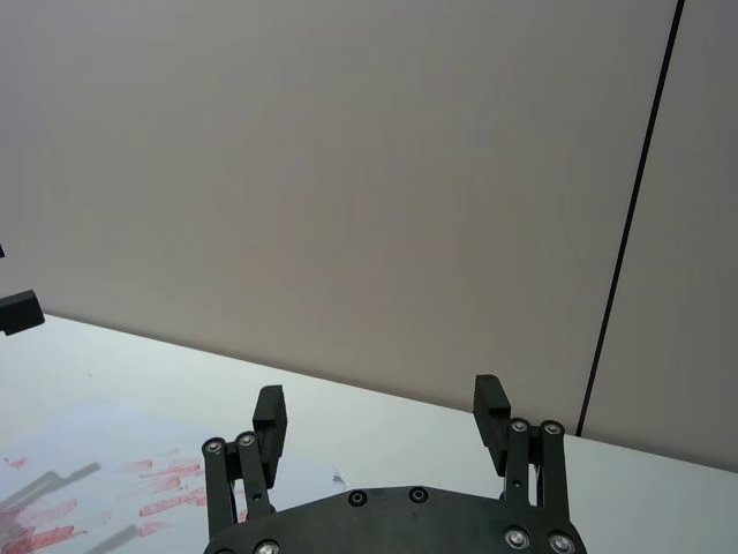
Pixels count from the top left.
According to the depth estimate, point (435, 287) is 46.7 cm from the camera.
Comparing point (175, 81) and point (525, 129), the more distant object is point (175, 81).
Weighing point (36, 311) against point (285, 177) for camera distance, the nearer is point (36, 311).
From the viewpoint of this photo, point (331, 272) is 49.7 cm away.
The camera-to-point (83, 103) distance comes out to 52.8 cm.
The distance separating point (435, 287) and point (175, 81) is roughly 35.8 cm.
